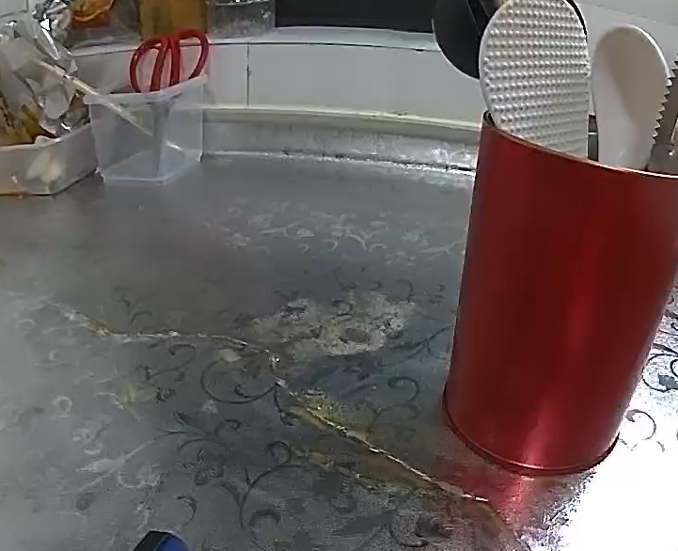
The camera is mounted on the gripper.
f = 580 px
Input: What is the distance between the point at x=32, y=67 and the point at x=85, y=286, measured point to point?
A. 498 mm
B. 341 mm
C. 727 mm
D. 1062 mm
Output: B
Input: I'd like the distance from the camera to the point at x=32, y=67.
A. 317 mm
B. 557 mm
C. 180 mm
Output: B
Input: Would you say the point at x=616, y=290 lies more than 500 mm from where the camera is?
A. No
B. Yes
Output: A
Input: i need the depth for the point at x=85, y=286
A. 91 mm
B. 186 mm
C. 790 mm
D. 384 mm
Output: D
